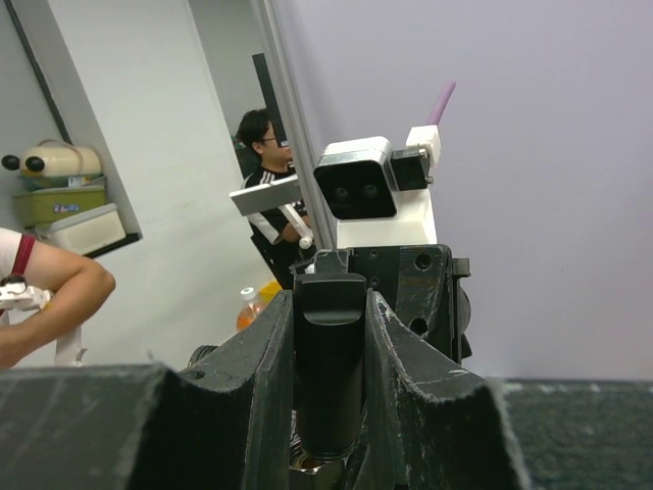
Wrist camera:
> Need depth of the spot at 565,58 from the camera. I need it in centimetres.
48.7 centimetres from the camera.
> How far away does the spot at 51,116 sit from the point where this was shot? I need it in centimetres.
I'd estimate 219.7 centimetres.
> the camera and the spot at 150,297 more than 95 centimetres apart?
Yes.
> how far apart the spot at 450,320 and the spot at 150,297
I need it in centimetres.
Close to 243.6 centimetres.
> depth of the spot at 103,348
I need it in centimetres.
212.5 centimetres.
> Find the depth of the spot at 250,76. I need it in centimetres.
Its depth is about 313.8 centimetres.
